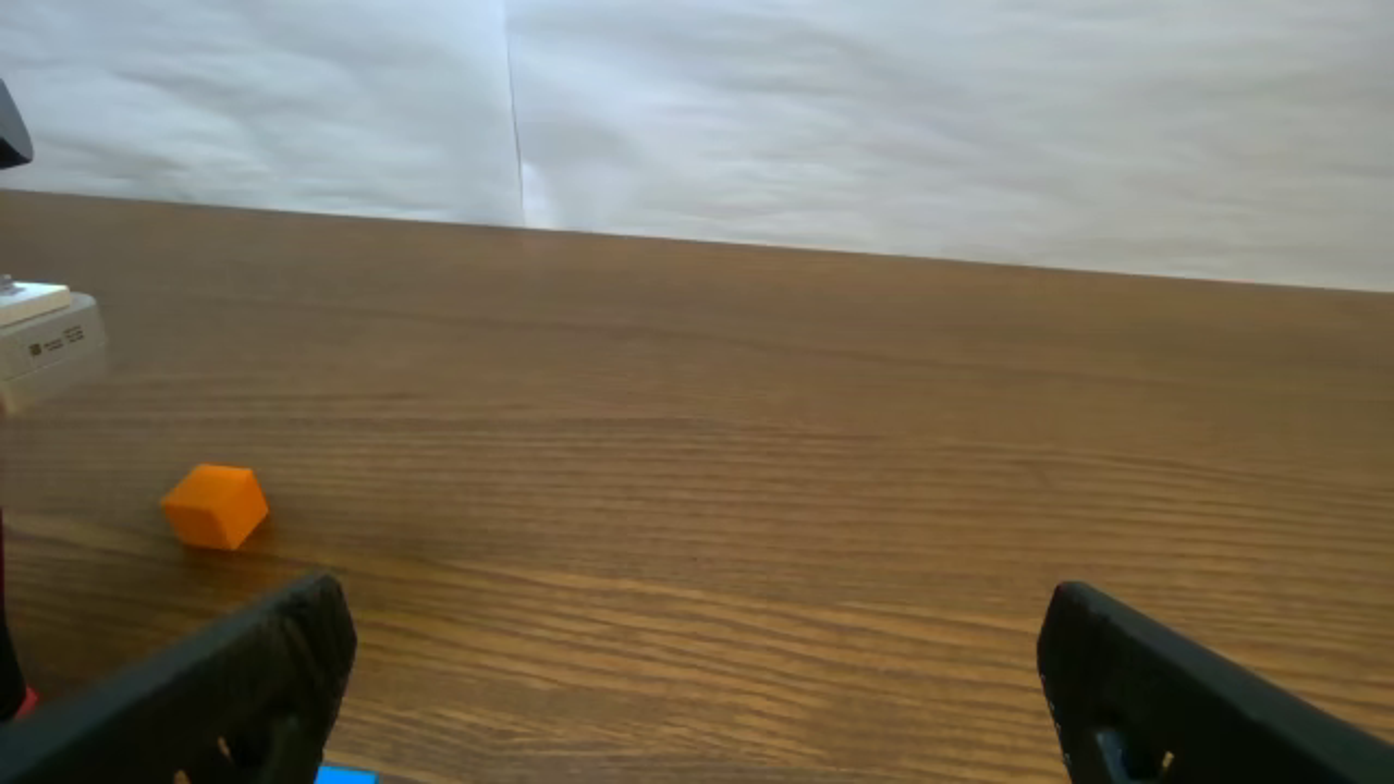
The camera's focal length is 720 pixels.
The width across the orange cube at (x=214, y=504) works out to 4.1 centimeters.
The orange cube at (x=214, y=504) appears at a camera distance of 31.2 centimeters.
